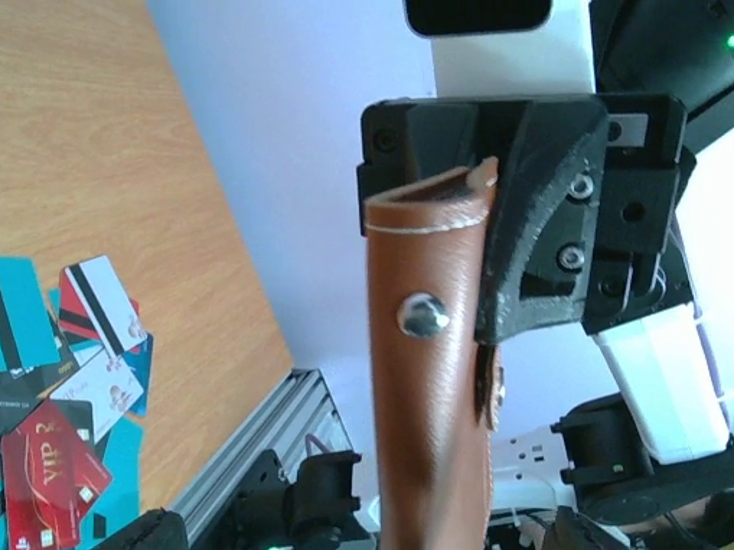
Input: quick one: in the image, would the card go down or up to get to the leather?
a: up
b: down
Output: b: down
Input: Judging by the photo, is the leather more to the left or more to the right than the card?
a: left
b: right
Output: b: right
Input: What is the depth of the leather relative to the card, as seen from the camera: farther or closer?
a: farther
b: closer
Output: b: closer
